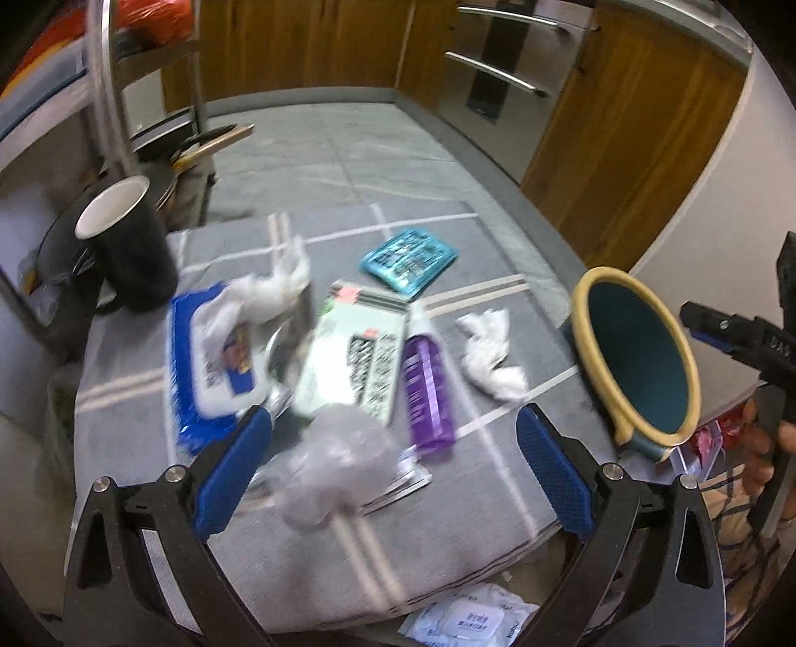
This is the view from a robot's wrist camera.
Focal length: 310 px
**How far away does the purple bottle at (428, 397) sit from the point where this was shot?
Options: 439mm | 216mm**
216mm

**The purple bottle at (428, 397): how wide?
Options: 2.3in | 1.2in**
1.2in

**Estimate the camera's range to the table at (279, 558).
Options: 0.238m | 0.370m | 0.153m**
0.153m

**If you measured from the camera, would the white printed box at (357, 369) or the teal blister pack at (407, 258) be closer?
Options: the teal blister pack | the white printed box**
the white printed box

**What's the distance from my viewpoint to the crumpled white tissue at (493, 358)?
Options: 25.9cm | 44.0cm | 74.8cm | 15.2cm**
25.9cm

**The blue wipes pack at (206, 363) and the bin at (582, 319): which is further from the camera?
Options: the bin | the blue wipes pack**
the bin

